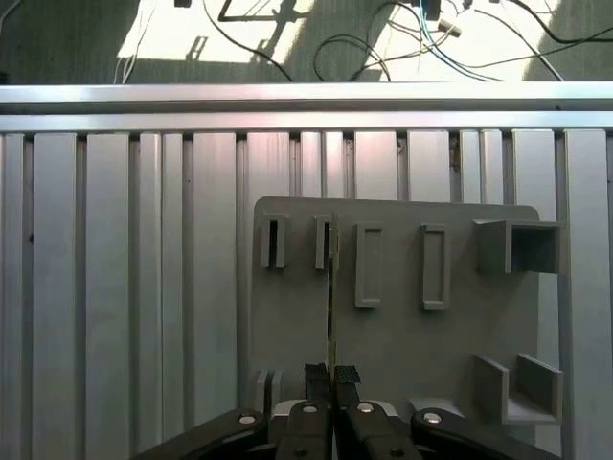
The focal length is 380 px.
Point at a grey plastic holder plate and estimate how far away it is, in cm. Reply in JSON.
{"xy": [420, 311], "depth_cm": 27.1}
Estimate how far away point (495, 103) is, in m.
0.285
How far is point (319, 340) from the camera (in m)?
0.270
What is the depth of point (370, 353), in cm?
27.0
